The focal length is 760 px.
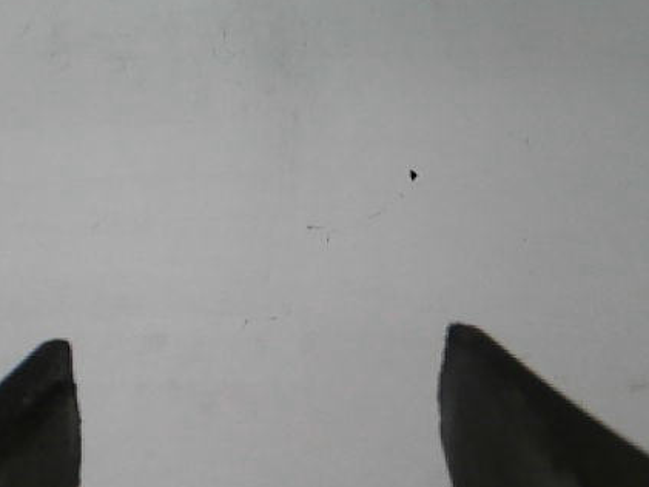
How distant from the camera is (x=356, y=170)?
38.5cm

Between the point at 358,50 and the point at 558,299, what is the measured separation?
16.3cm

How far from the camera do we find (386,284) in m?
0.367

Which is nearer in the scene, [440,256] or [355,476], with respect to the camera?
[355,476]

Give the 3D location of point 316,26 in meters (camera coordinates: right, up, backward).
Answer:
(-0.004, 0.119, -0.412)

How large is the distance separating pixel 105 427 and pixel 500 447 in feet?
0.912

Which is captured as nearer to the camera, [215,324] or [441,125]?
[215,324]

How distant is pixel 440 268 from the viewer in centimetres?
37.1

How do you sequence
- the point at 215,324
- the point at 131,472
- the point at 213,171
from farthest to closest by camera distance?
the point at 213,171, the point at 215,324, the point at 131,472

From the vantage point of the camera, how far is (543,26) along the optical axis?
0.418 m

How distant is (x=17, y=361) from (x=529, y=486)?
30.8 centimetres

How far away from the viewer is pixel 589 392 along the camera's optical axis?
35.6 cm

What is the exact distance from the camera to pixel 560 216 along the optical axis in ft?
1.256

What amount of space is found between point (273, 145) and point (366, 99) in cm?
5.6

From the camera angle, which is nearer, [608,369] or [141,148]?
[608,369]

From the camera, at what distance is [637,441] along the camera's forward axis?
350 mm

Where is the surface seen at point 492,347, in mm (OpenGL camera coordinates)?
(23, -14, -109)

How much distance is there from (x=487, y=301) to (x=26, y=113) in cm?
25.3

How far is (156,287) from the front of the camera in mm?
362

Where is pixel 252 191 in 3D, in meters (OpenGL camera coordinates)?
(-0.036, 0.026, -0.379)

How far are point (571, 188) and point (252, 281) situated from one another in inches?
6.45

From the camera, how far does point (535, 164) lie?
39.2 centimetres

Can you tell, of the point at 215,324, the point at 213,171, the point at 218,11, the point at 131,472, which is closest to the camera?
the point at 131,472
